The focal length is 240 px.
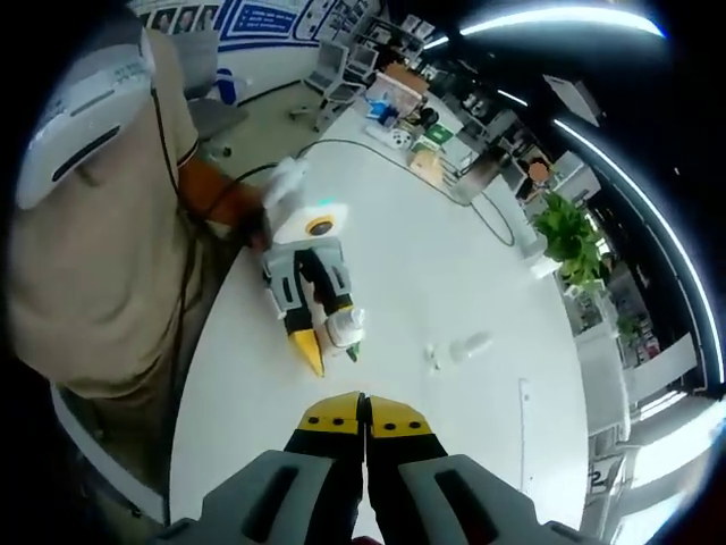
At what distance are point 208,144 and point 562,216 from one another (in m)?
2.032

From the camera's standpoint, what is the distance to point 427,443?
64 millimetres

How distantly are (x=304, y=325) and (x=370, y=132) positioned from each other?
66.1 centimetres

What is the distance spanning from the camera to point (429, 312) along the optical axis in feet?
1.260

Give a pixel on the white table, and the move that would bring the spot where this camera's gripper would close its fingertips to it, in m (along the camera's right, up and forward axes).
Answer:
[455, 261], offset (0.171, 0.095, 0.380)

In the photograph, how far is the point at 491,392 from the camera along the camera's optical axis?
0.365 m

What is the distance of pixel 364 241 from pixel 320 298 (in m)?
0.162

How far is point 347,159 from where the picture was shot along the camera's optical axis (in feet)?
1.671

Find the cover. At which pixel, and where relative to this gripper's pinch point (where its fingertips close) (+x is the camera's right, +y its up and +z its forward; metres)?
(469, 345), offset (0.112, -0.029, 0.156)

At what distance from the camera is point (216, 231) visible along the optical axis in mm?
309

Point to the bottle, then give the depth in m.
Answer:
(343, 326), 0.187 m

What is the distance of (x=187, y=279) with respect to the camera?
241 millimetres

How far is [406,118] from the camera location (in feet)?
2.929

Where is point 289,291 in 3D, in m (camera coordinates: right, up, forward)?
(-0.079, -0.011, 0.220)

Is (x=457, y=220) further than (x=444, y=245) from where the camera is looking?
Yes

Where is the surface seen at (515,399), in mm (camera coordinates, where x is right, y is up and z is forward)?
(295, -246, 388)

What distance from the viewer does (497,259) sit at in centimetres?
64.3

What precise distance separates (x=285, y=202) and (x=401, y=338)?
233 mm

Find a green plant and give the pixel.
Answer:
(564, 236)

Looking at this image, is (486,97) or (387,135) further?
(486,97)

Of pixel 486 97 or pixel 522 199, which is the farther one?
pixel 486 97
